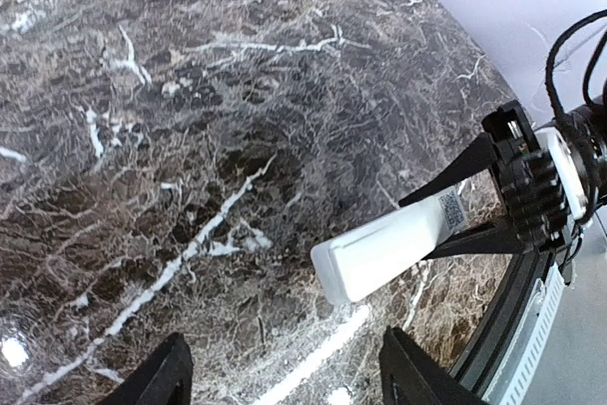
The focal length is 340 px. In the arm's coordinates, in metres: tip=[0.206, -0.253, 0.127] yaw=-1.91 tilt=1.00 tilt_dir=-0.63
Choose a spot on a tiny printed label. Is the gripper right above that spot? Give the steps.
Tiny printed label: pixel (450, 202)
Where the gripper would land: (209, 344)
Gap right in the picture: about 0.163 m
Gap up in the picture: about 0.094 m
Picture right, in the arm's axes = (cos(yaw), sin(yaw)) = (cos(-1.91), sin(-1.91)) = (-0.333, -0.943)
Picture up, in the arm's axes = (-sin(yaw), cos(yaw)) = (0.943, -0.333)
Move = gap right * picture right + gap up * picture up = 0.163 * (-0.333, -0.943) + 0.094 * (0.943, -0.333) = (0.034, -0.185) m
Goal = tip + move = (0.206, -0.253) + (0.034, -0.185) = (0.240, -0.438) m
Distance to move = sqrt(0.034^2 + (-0.185)^2) = 0.188 m
Lined up (within 0.02 m)? 0.188 >= 0.02, so no
